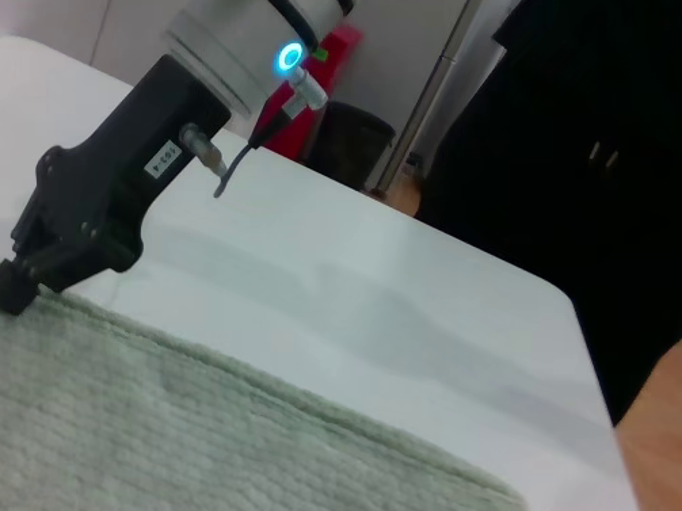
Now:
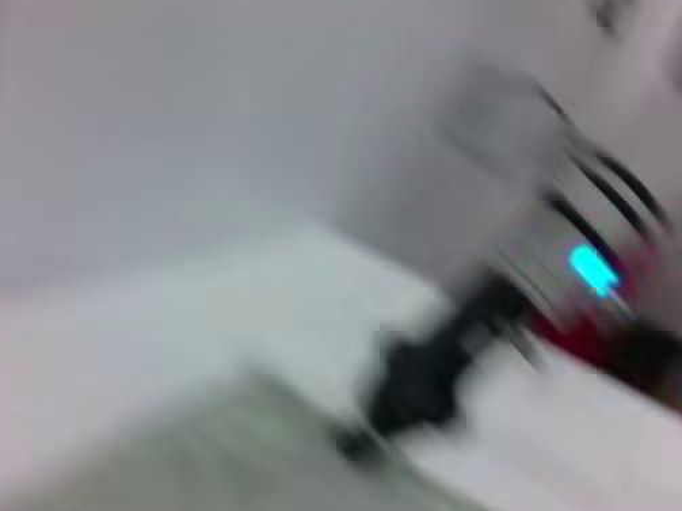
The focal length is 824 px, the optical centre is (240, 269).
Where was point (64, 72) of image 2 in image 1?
out of view
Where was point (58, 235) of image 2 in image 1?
out of view
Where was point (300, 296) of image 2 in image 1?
hidden
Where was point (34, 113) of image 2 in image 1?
out of view
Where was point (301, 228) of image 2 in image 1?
hidden
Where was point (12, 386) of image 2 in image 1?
out of view
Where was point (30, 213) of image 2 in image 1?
out of view
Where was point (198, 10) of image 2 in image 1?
out of view
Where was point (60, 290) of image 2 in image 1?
out of view
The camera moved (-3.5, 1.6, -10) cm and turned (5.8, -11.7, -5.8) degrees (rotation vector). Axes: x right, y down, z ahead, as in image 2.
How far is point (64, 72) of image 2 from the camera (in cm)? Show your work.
Same point in image 1: out of view, so can't triangulate
Estimated depth ≈ 42.9 cm
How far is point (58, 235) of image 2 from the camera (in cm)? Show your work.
Same point in image 1: out of view, so can't triangulate
Estimated depth ≈ 47.9 cm
